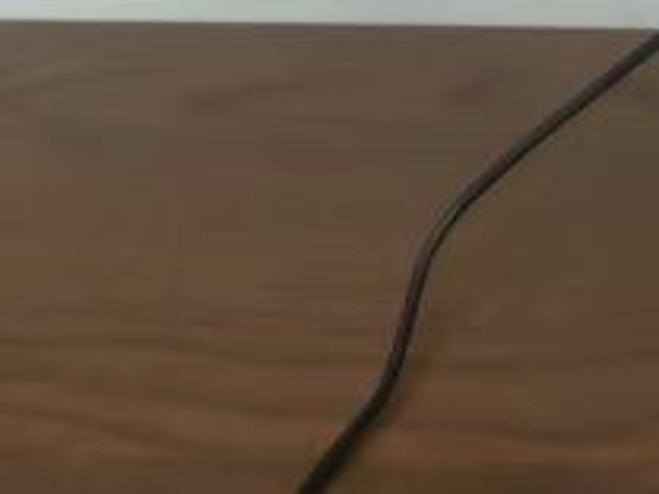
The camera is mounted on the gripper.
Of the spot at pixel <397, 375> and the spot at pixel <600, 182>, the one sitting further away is the spot at pixel <600, 182>.
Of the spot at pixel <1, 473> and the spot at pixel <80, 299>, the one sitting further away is the spot at pixel <80, 299>.
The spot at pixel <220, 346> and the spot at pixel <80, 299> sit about 6.5 cm from each other.
